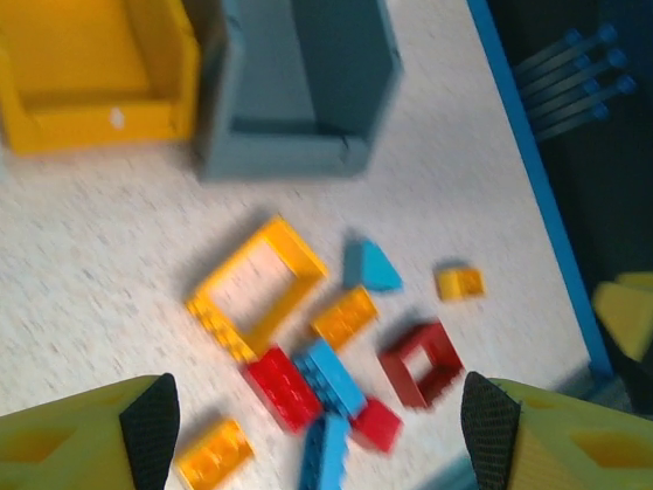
<question>From this vantage point, how far off is point (551, 259)? I need it in cm. No need to be exact.</question>
<answer>63 cm</answer>
<question>Is point (355, 292) farther from the camera than point (426, 146), or is it the other way around?</question>
<answer>Point (426, 146)</answer>
<question>Depth to point (124, 248), please. I need it in cm. No need to be exact.</question>
<answer>32 cm</answer>
<question>How far away does point (651, 42) sit from the point where this was shot? I need it in cm. No need to be exact.</question>
<answer>56 cm</answer>
<question>At what distance from the camera does point (158, 386) appear? I need it in cm. No need to be exact.</question>
<answer>8 cm</answer>
<question>Quick one: depth of point (613, 371)? I need it in cm. No need to be exact.</question>
<answer>67 cm</answer>
